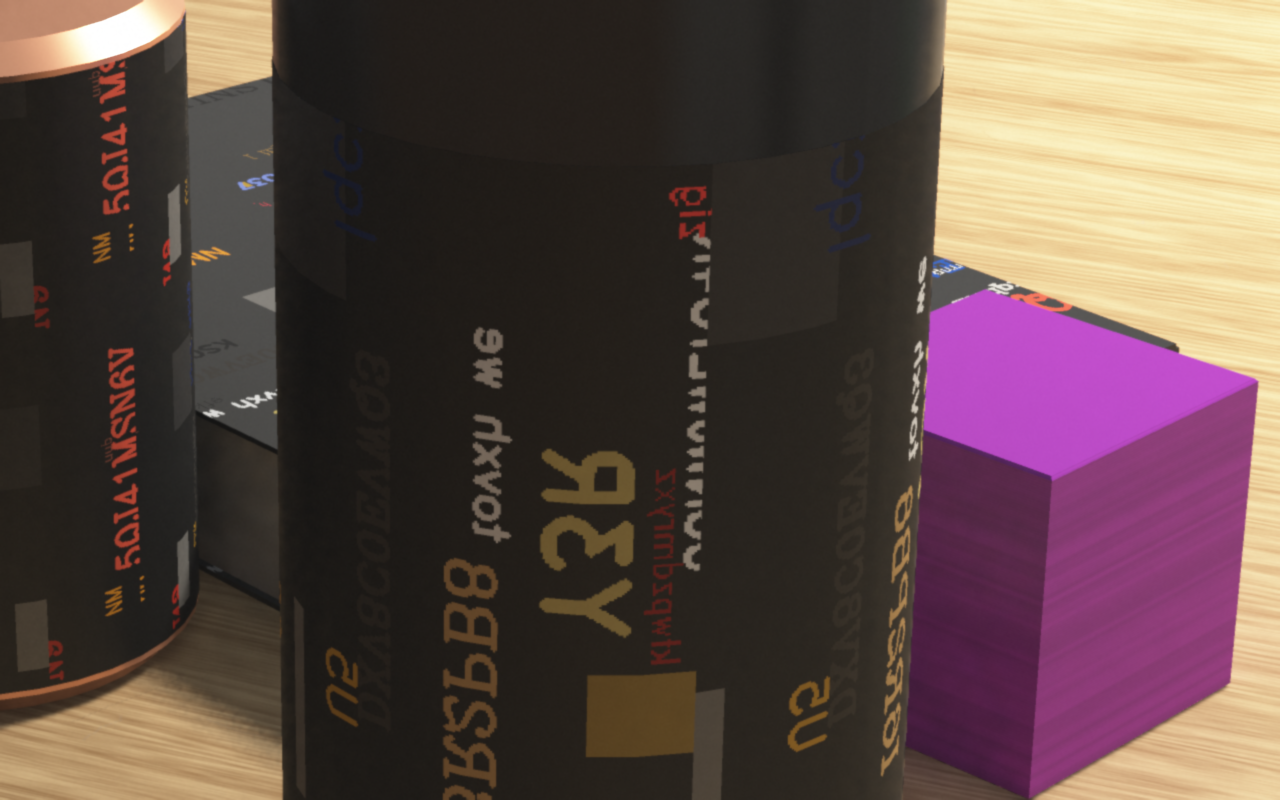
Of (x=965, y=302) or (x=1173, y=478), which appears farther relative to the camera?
(x=965, y=302)

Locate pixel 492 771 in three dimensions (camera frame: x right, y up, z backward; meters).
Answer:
(-0.017, -0.042, -0.428)

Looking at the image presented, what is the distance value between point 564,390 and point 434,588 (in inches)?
1.18

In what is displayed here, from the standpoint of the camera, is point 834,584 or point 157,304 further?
point 157,304

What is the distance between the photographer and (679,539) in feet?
1.366

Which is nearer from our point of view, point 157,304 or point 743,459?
point 743,459

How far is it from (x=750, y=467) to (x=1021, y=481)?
15.7cm

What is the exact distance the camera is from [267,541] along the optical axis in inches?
25.10

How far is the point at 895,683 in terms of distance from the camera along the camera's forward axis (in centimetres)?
44.9

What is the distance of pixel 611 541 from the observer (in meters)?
0.415

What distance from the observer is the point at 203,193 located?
0.737 m

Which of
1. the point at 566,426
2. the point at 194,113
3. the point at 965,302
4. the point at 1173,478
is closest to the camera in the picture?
the point at 566,426

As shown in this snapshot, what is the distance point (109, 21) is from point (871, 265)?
192 millimetres

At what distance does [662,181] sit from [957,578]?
0.635ft

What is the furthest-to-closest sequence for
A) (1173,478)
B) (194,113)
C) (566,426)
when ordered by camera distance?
(194,113) → (1173,478) → (566,426)

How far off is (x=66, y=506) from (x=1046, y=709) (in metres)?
0.154

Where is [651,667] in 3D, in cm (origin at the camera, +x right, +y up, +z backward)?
(0.1, -3.0, -42.2)

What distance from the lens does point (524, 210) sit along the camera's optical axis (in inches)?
15.79

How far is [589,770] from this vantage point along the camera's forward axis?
426mm

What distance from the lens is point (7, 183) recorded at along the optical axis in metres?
0.566

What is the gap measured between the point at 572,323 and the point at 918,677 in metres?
0.200

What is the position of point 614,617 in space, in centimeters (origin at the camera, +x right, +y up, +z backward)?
(-0.3, -2.4, -41.9)

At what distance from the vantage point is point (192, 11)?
3.096 feet
